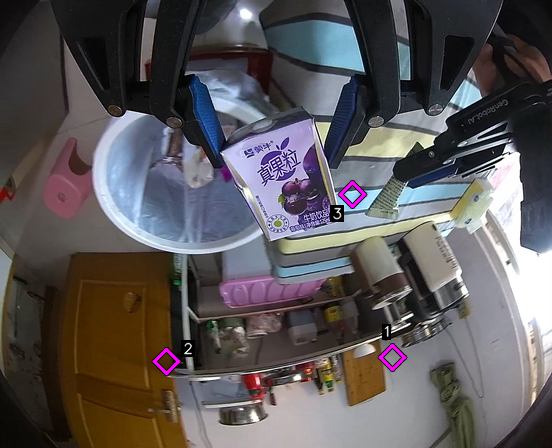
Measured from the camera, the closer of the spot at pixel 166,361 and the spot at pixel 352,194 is the spot at pixel 352,194.
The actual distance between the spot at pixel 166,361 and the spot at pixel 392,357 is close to 146.7 centimetres.
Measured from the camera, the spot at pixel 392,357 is 112.8 centimetres away.
